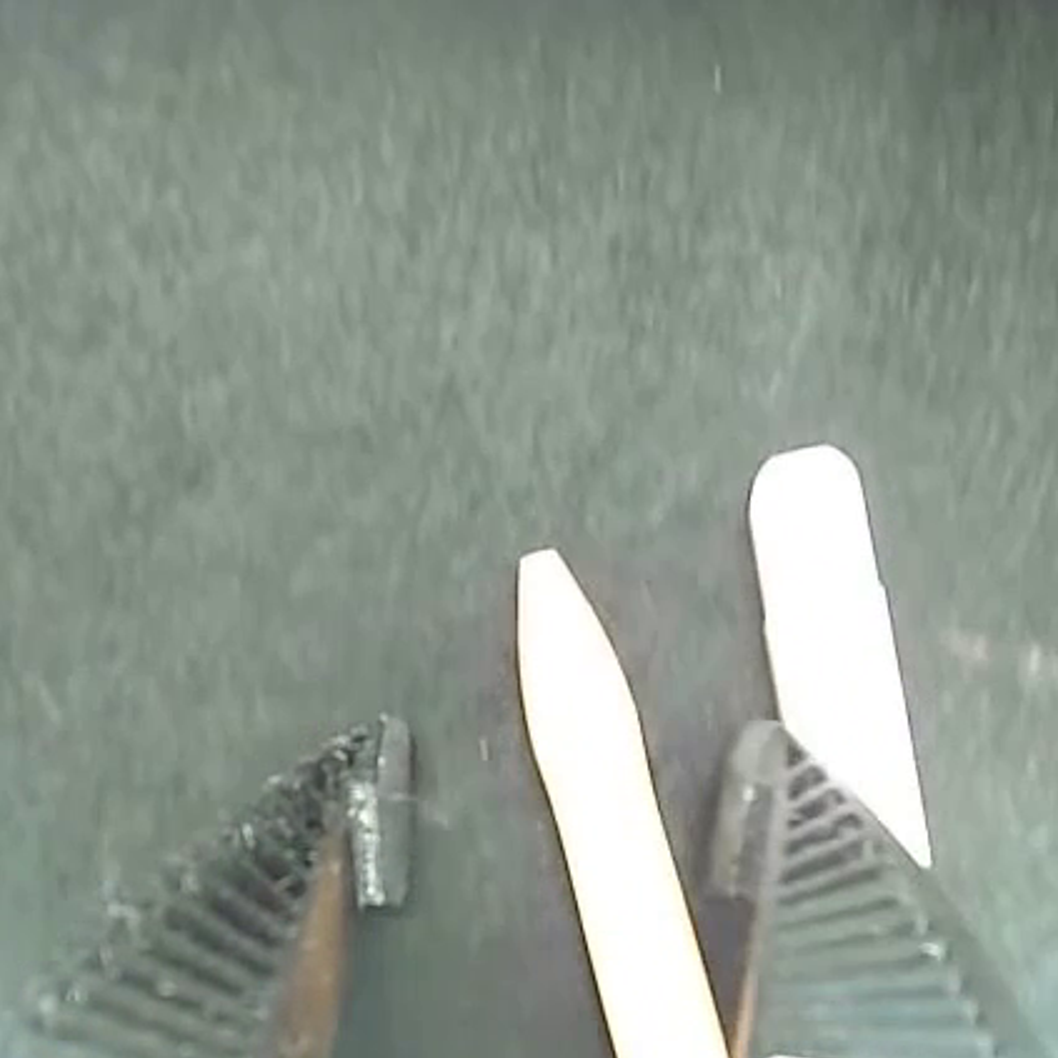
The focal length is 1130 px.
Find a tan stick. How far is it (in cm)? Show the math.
Location: (609, 864)
Edge pixels: (574, 890), (673, 864)
Size in the image = √((673 − 574)² + (890 − 864)²) = 102 px
Physical size ≈ 1.0 cm
Depth = focal length × physical size ÷ size in the image = 1130 × 1.0 ÷ 102 = 11.1 cm
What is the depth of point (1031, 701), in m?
0.120
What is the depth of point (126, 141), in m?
0.110
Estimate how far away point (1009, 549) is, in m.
0.119
